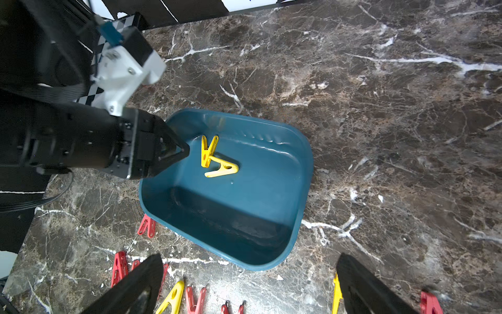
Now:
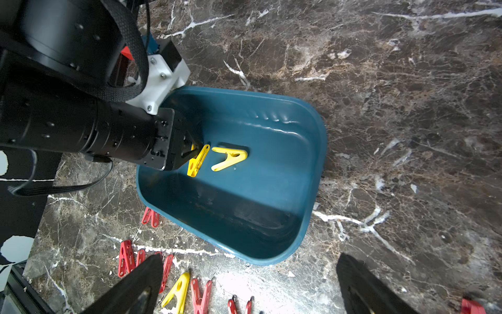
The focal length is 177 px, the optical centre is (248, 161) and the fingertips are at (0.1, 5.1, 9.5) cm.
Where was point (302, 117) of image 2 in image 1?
[289, 137]
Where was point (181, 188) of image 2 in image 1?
[178, 200]
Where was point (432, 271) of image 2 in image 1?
[397, 269]
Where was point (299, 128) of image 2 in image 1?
[289, 148]
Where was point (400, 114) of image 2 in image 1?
[368, 136]
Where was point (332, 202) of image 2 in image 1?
[315, 211]
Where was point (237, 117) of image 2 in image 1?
[235, 136]
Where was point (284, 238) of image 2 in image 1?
[277, 247]
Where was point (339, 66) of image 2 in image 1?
[319, 95]
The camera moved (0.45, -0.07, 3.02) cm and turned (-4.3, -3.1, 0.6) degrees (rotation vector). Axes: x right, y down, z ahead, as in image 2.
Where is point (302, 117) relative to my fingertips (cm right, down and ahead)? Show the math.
In image 1: (289, 137)
Lens distortion: small
Without the rotation = (289, 137) rotated by (4.3, 3.1, -0.6) degrees = (300, 122)
Parallax in y = 122 − 117 = 5 px, too small to triangulate
Depth by eye ≈ 20.2 cm
Right of the camera ≈ 6.3 cm
Down from the camera ≈ -4.7 cm
Offset = (right, down, depth) − fingertips = (6.3, -4.7, 20.2) − (0.1, 5.1, 9.5) = (6.2, -9.8, 10.7) cm
Between the fingers? no
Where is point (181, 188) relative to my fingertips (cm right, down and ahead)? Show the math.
In image 1: (178, 200)
Lens distortion: small
Without the rotation = (178, 200) rotated by (4.3, 3.1, -0.6) degrees = (190, 186)
Parallax in x = 190 − 181 = 9 px, too small to triangulate
Depth by eye ≈ 29.8 cm
Right of the camera ≈ -11.4 cm
Down from the camera ≈ 4.3 cm
Offset = (right, down, depth) − fingertips = (-11.4, 4.3, 29.8) − (0.1, 5.1, 9.5) = (-11.5, -0.8, 20.3) cm
Between the fingers? no
